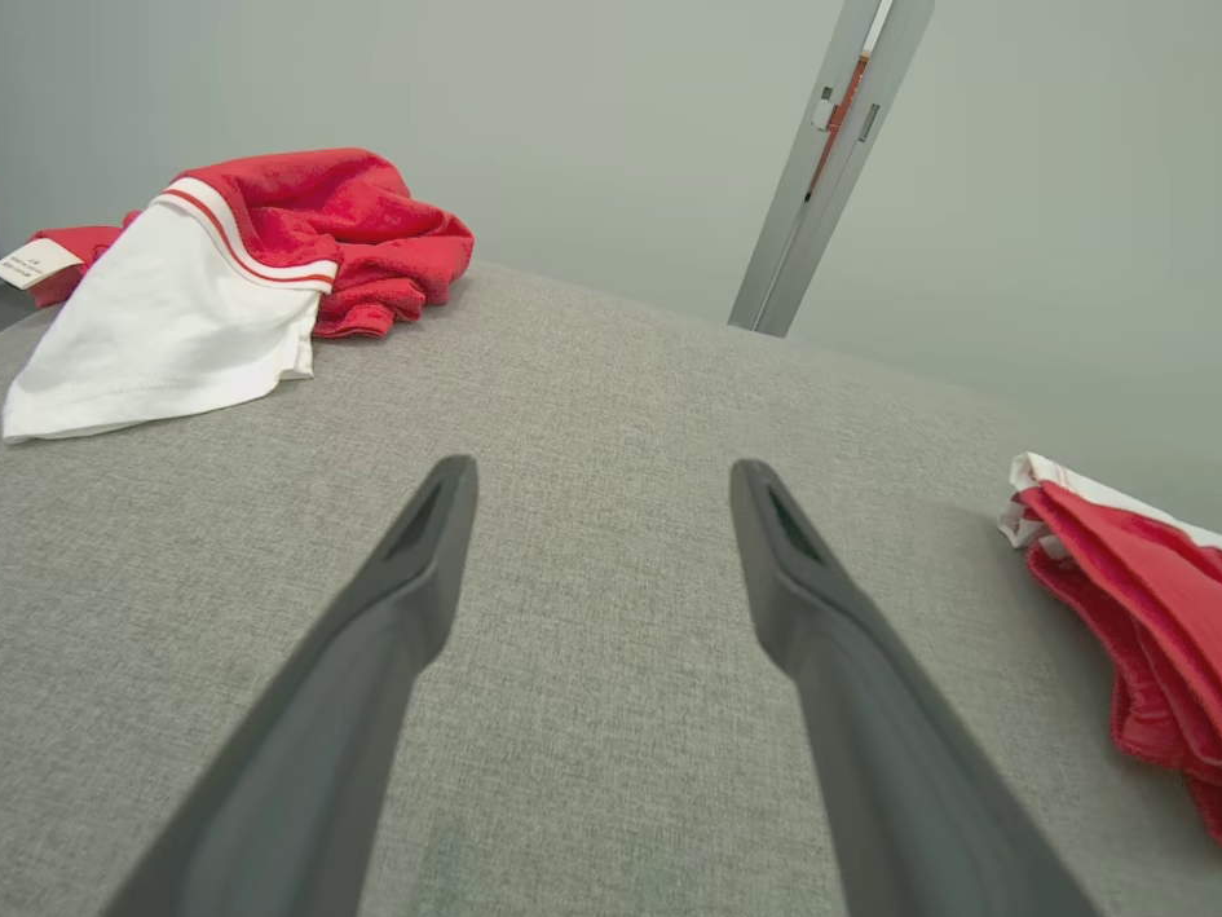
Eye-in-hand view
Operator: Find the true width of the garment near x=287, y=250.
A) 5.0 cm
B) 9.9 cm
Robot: B) 9.9 cm
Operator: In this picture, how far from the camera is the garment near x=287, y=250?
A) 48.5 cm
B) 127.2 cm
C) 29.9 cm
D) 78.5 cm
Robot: C) 29.9 cm
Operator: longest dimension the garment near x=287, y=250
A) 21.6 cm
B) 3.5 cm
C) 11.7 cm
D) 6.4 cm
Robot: A) 21.6 cm
